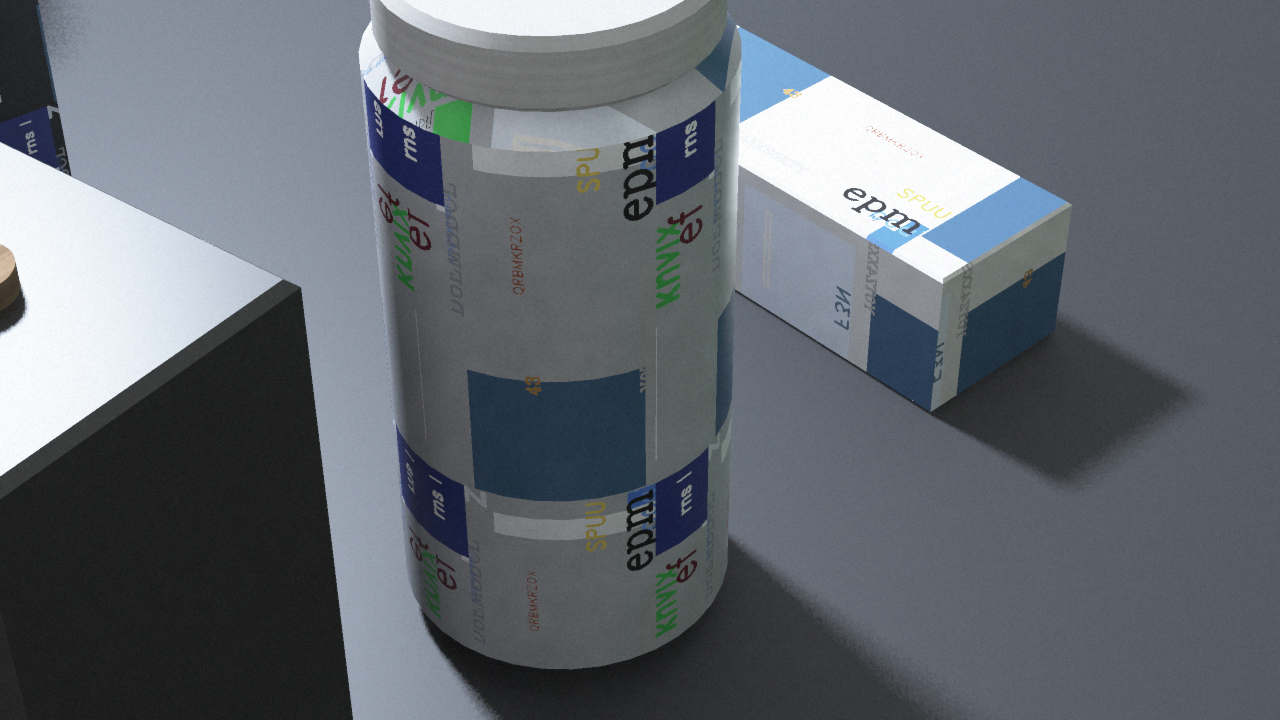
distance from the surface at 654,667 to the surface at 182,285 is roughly 6 in
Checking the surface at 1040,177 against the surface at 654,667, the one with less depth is the surface at 654,667.
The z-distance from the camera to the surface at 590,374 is 17 in.
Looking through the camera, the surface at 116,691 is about 15 in away.
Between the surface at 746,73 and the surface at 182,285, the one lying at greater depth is the surface at 746,73.
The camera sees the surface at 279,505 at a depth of 16 in.
